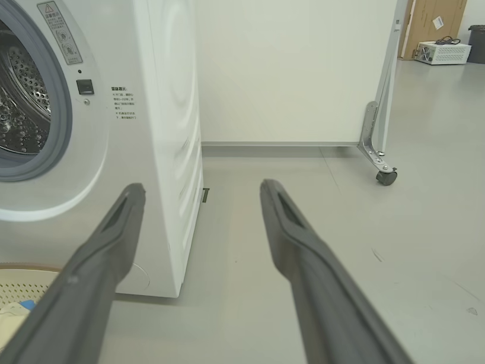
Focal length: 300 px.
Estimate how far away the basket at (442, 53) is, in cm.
258.5
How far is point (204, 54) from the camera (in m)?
0.999
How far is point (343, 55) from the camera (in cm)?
97.0
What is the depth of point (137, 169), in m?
0.460
